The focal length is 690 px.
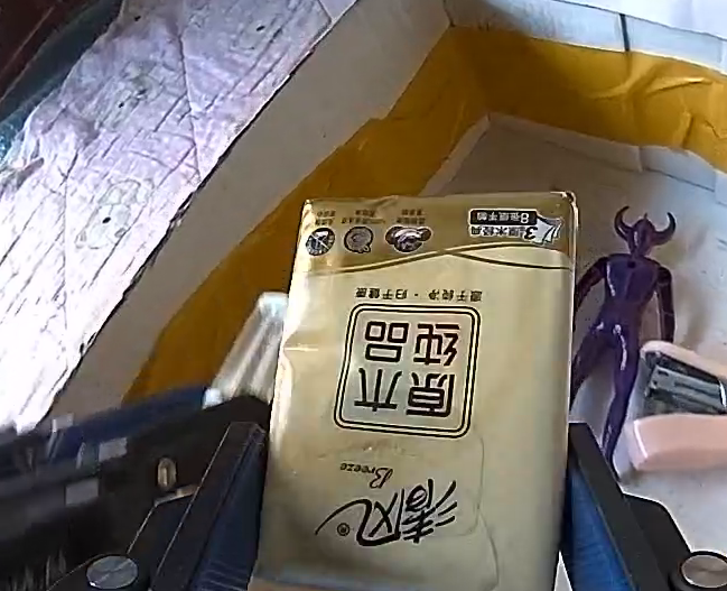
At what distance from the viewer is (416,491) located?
0.347 ft

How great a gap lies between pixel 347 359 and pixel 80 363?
13.9cm

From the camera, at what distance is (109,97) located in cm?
53.1

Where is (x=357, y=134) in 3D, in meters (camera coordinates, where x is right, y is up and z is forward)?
(-0.003, 0.067, 0.284)

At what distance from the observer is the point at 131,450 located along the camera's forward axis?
14.5 cm

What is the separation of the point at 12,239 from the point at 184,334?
1.071 ft

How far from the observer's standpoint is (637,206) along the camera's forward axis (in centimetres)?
29.4

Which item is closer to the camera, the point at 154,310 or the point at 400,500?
the point at 400,500

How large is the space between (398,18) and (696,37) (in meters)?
0.122

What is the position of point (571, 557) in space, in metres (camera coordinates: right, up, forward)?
(0.031, -0.041, 0.097)

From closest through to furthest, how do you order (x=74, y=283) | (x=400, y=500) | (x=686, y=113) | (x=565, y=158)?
(x=400, y=500), (x=686, y=113), (x=565, y=158), (x=74, y=283)

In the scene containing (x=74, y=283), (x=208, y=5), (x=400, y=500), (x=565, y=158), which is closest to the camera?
(x=400, y=500)

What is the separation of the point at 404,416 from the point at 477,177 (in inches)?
9.71

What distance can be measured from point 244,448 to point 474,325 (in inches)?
1.68

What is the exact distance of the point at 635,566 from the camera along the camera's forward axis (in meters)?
0.076

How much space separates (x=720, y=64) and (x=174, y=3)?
491mm

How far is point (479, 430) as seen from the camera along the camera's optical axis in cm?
10.7

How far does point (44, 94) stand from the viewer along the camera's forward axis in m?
0.592

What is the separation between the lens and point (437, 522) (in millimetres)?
103

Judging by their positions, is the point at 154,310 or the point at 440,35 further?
the point at 440,35

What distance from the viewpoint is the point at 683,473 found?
238 mm

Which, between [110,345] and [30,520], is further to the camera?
[110,345]

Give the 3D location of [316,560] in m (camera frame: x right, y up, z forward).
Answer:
(-0.008, -0.043, 0.106)
